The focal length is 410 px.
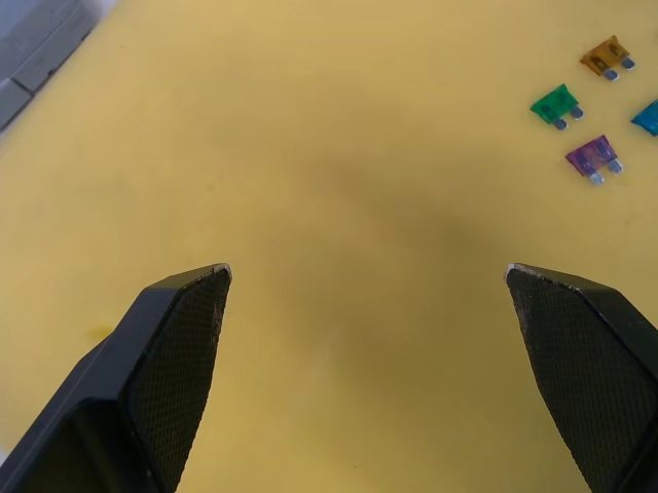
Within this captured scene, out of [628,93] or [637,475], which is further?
[628,93]

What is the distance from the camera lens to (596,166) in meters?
0.182

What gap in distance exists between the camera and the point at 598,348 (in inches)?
2.68

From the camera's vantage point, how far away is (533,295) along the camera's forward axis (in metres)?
0.091

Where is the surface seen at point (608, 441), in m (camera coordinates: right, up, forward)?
(0.045, -0.032, 0.065)

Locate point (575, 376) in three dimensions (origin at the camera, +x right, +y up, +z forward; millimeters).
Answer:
(46, -25, 74)

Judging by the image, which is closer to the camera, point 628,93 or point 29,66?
point 628,93

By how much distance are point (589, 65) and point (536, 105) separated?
3.5 cm

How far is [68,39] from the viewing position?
0.273 m

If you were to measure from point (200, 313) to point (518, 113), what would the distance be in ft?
0.611

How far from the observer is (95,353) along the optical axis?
62 millimetres

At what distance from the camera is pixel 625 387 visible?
0.201 ft

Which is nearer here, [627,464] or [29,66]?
[627,464]

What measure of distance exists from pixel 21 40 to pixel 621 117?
0.347m

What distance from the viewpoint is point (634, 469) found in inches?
2.43

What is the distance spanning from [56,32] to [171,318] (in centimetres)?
29.5

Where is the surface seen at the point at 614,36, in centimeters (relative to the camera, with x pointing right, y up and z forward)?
(14.2, 10.4, 20.0)

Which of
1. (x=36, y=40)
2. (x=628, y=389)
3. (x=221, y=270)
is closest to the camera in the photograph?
(x=628, y=389)

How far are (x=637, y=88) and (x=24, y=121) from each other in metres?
0.362

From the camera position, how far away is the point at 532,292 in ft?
0.300

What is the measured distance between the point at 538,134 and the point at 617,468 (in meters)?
0.168

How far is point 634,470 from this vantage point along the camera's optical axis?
6.2 cm

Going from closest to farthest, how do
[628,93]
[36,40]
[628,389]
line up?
[628,389] < [628,93] < [36,40]
